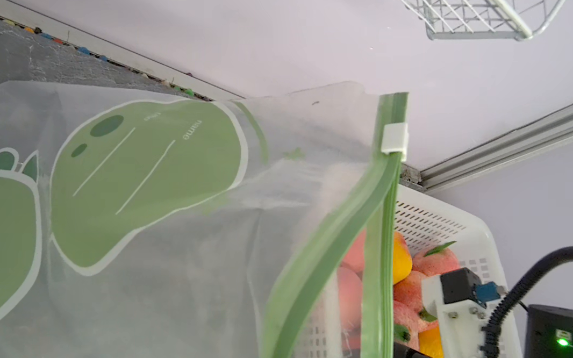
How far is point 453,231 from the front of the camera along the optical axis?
0.55 m

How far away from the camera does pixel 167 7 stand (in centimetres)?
38.8

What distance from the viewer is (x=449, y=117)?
1.920 ft

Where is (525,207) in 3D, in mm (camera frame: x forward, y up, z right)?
(612, -45, 383)

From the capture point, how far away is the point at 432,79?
0.51m

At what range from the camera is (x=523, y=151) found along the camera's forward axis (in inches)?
24.58

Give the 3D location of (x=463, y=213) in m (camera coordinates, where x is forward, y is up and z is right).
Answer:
(0.523, -0.046, 0.245)

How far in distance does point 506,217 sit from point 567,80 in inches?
8.41

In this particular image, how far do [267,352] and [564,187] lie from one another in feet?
2.13

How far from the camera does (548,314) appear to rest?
222 millimetres

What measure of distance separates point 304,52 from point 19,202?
344 mm

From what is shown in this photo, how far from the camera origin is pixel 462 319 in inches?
12.92

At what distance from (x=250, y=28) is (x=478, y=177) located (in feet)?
1.61

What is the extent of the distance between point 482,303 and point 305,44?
1.031 ft

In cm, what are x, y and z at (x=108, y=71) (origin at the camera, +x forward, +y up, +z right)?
(37.8, 10.6, -18.9)

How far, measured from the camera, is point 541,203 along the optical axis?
59.8cm

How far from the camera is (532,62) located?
1.607 ft

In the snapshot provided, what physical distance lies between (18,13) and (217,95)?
21.9 cm
